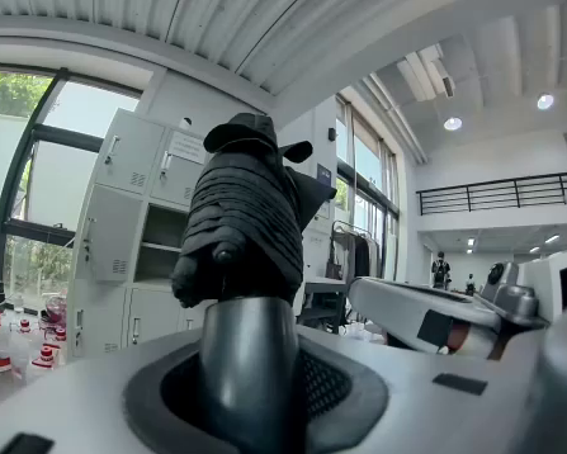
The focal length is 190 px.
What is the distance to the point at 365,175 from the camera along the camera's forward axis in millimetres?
3940

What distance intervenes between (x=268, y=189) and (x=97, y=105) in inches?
86.31

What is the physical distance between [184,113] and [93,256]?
53.15 inches

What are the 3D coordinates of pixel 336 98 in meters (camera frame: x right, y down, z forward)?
(1.161, -2.622, 3.546)

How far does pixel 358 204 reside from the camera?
11.874 feet

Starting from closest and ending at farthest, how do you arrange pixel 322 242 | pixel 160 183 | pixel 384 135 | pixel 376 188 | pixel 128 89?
pixel 160 183 < pixel 128 89 < pixel 322 242 < pixel 376 188 < pixel 384 135

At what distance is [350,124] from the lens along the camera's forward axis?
3.681m

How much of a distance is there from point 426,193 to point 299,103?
19.238 ft

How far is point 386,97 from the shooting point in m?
3.875

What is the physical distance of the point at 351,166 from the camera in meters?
3.477

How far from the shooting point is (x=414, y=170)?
584.7cm

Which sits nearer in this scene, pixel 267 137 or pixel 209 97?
pixel 267 137

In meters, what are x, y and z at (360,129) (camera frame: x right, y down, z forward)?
(1.813, -2.201, 4.100)

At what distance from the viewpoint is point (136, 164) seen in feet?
2.535

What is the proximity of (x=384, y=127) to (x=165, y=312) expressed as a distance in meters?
5.688

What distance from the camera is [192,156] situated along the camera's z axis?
974 millimetres

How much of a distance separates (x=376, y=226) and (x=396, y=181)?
2154 mm

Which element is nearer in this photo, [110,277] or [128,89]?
[110,277]

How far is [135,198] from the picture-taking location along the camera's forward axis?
2.511 feet

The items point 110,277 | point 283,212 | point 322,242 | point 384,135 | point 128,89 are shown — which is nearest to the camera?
point 283,212

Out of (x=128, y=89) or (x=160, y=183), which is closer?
(x=160, y=183)

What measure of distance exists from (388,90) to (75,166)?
18.337ft

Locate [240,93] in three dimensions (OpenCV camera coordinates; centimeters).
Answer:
(-37.4, -130.2, 160.9)
